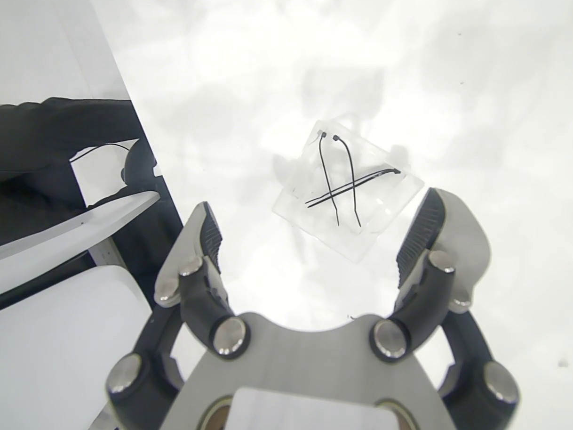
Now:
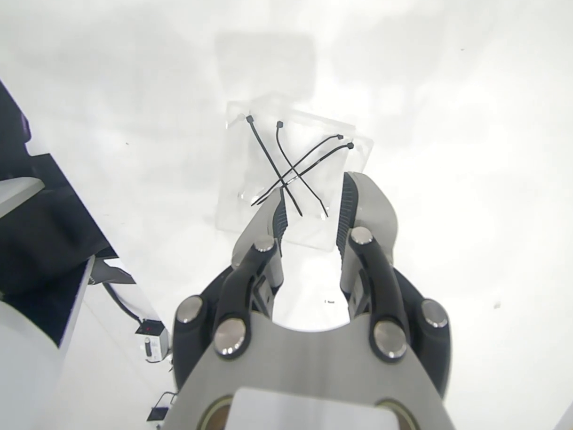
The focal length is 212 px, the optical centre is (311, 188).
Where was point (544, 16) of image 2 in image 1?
[558, 40]
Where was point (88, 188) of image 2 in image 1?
[179, 199]
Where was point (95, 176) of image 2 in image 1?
[184, 191]
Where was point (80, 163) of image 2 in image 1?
[177, 183]
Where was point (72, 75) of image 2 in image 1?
[177, 127]
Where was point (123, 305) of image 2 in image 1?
hidden
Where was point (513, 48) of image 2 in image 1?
[525, 74]
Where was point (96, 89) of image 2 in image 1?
[189, 135]
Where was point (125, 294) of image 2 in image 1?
hidden
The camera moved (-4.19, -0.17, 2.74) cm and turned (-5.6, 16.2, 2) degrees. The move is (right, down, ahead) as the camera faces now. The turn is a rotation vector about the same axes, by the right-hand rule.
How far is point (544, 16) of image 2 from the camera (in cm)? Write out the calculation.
Match in image 1: (558, 40)
Lens distortion: small
Without the rotation = (558, 40) rotated by (5.6, -16.2, -2) degrees = (456, 40)
Shift in x = 456 − 544 = -88 px
Pixels from centre = 456 − 311 = 145 px
Depth = (focal length × move right − pixels from centre × move ahead) ÷ shift = (212 × (-4.19) − 145 × 2.74) ÷ (-88) = (-888.28 − 397.3) ÷ (-88) = -1285.58 ÷ (-88) = 14.6 cm
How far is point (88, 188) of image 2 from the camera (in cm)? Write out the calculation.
Match in image 1: (179, 199)
Lens distortion: small
Without the rotation = (179, 199) rotated by (5.6, -16.2, -2) degrees = (75, 185)
Shift in x = 75 − 88 = -13 px
Pixels from centre = 75 − 311 = -236 px
Depth = (focal length × move right − pixels from centre × move ahead) ÷ shift = (212 × (-4.19) − (-236) × 2.74) ÷ (-13) = (-888.28 − (-646.64)) ÷ (-13) = -241.64 ÷ (-13) = 18.6 cm
